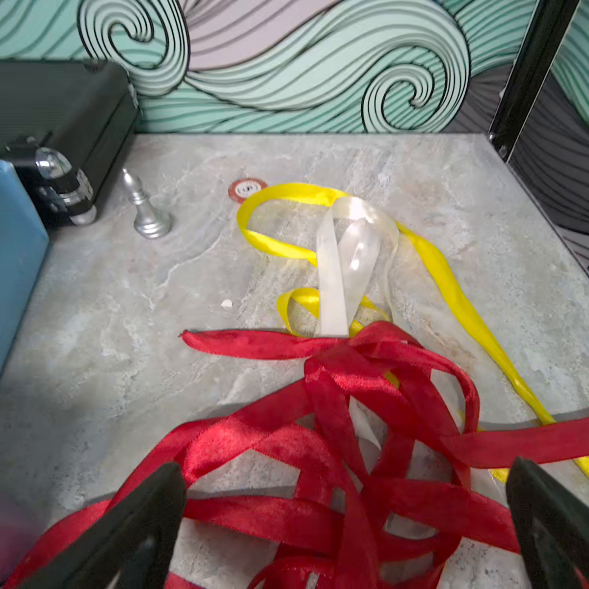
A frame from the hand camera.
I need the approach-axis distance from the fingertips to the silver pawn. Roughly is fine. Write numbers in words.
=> Two hundred twenty-three millimetres.
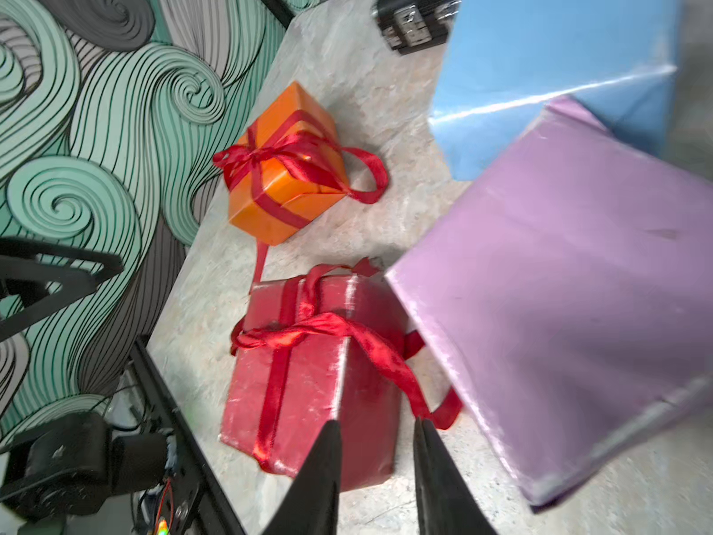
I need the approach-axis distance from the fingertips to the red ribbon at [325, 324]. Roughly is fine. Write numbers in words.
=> One hundred eleven millimetres.
